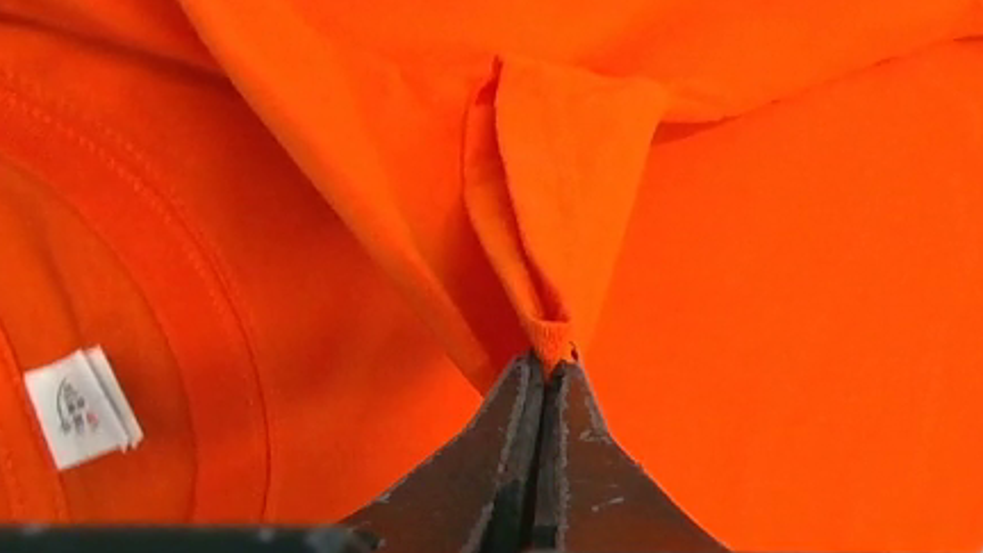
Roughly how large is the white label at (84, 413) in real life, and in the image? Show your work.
Actual size ≈ 2.5 cm
Endpoints: (63, 361), (101, 454)
Apparent size = sqrt((101 - 63)^2 + (454 - 361)^2) = 100 px
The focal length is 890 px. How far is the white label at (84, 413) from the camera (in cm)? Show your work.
Depth = focal length * actual size / apparent size = 890 * 2.5 / 100 = 22.2 cm
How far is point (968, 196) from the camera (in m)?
0.509
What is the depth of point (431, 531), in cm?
7.8
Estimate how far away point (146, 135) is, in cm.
24.9
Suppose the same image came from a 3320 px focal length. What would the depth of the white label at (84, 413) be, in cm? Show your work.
Depth = focal length * actual size / apparent size = 3320 * 2.5 / 100 = 83.0 cm
